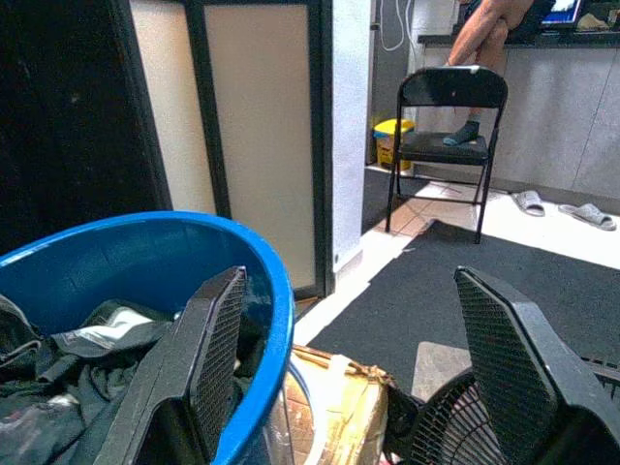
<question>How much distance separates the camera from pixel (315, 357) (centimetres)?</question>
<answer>54.6</answer>
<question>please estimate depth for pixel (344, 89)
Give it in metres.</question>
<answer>1.115</answer>
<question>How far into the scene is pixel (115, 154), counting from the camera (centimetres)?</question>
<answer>45.2</answer>
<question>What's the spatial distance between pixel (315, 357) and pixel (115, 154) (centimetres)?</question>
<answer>36.5</answer>
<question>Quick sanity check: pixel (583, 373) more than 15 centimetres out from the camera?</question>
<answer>No</answer>
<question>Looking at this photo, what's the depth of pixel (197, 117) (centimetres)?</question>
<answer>94.3</answer>
